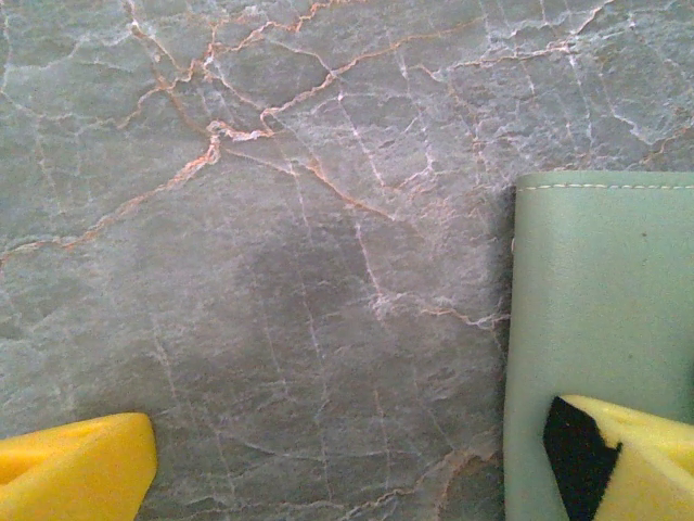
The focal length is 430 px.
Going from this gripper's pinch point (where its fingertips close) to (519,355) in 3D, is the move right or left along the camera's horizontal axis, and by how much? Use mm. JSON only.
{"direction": "right", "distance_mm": 38}

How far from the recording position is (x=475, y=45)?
102 millimetres

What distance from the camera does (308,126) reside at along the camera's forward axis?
98 mm

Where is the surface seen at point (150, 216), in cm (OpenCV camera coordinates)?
(-4.3, -1.0, 9.4)

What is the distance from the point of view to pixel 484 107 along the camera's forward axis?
4.00 inches

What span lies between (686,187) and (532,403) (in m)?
0.057

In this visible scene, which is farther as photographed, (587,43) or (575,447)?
(587,43)

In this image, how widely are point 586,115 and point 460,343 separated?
0.064 metres

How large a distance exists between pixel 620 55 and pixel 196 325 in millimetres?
121

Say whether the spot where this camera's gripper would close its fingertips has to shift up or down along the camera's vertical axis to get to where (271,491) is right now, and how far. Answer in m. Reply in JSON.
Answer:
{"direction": "down", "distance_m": 0.018}

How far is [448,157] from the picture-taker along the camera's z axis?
0.331ft

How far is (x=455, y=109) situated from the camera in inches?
3.98

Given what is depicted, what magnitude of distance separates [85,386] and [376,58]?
9.9 centimetres

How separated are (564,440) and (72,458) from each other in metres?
0.091

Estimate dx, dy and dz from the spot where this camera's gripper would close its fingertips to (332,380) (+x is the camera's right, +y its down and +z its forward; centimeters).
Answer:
(-0.3, -0.7, 0.4)

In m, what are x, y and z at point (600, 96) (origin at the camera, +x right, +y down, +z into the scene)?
(0.064, -0.041, 0.104)

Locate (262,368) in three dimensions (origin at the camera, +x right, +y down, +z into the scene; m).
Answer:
(-0.018, 0.024, 0.096)

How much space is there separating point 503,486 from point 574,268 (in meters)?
0.055

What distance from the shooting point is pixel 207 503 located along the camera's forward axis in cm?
9.5

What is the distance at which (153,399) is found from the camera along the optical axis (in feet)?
0.309

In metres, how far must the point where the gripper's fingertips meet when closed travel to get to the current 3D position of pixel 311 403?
0.009

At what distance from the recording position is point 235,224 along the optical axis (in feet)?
0.315

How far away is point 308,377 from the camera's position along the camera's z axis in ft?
0.320
